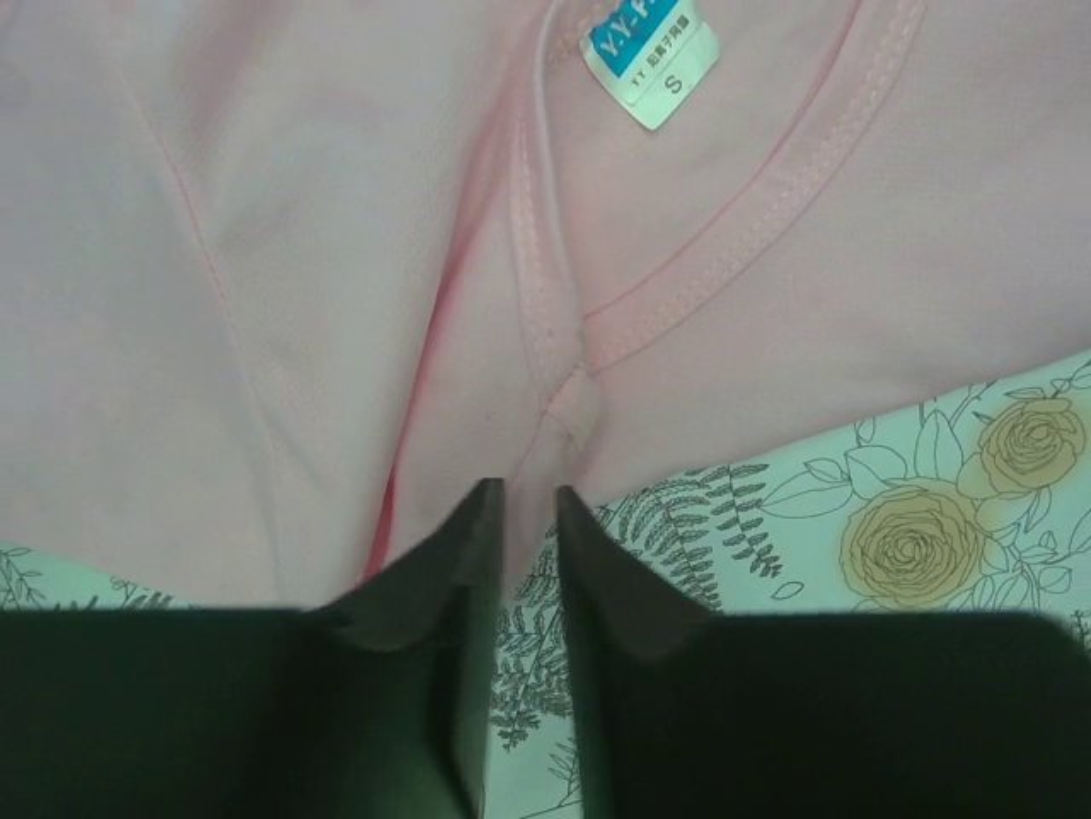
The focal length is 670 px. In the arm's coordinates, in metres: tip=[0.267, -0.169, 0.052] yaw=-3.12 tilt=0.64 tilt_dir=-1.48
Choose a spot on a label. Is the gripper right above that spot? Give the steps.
Label: pixel (650, 52)
Going straight down, the gripper lands at: (535, 450)
Error right in the image ≈ 0.027 m
Error up in the image ≈ 0.099 m
Image right, in the arm's axes = (cos(yaw), sin(yaw)) = (cos(-3.12), sin(-3.12)) = (-1.000, -0.022)
Image up, in the arm's axes = (-sin(yaw), cos(yaw)) = (0.022, -1.000)
Move = error right * image right + error up * image up = 0.027 * (-1.000, -0.022) + 0.099 * (0.022, -1.000) = (-0.025, -0.100) m
Goal = tip + move = (0.267, -0.169) + (-0.025, -0.100) = (0.242, -0.269) m
Distance to move = sqrt((-0.025)^2 + (-0.100)^2) = 0.103 m
Lined up (within 0.02 m)? 0.103 >= 0.02, so no
